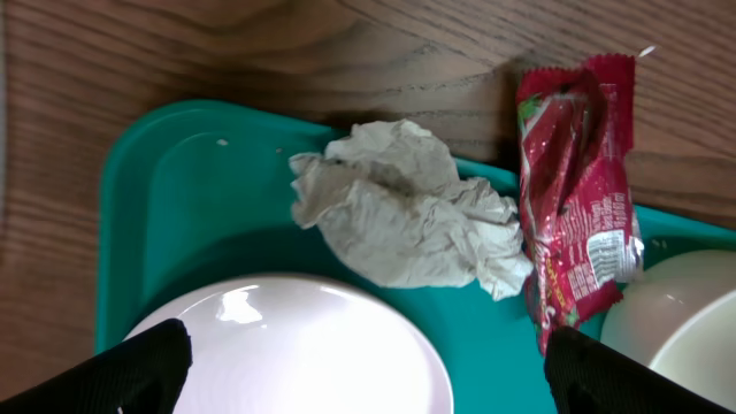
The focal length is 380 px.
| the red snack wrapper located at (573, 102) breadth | 5 cm. |
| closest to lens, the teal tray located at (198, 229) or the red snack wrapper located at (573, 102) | The red snack wrapper. |
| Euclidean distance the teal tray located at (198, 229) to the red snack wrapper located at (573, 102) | 17 cm. |
